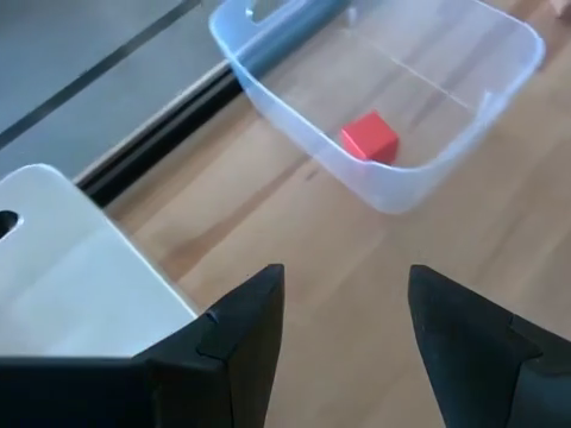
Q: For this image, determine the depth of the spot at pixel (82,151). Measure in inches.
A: It's roughly 60.9in from the lens.
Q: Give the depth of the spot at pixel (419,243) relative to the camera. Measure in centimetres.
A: Looks like 26.8cm.
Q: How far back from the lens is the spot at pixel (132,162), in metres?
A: Roughly 0.327m.
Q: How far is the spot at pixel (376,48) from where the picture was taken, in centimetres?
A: The depth is 35.0cm.
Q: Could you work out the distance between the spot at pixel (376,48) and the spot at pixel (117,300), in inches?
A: Estimated: 12.0in.
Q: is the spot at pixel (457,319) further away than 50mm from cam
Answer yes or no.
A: yes
